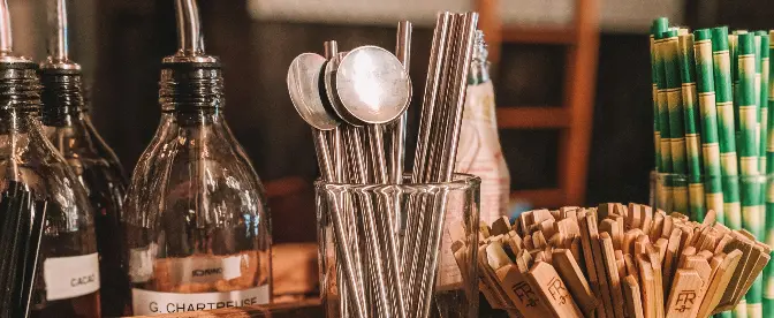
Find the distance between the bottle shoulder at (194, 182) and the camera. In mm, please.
530 mm
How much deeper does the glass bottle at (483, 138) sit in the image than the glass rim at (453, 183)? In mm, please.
147 mm
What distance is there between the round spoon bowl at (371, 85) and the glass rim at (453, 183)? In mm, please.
55 mm
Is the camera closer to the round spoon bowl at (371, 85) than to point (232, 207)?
Yes
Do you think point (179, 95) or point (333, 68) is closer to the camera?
Point (333, 68)
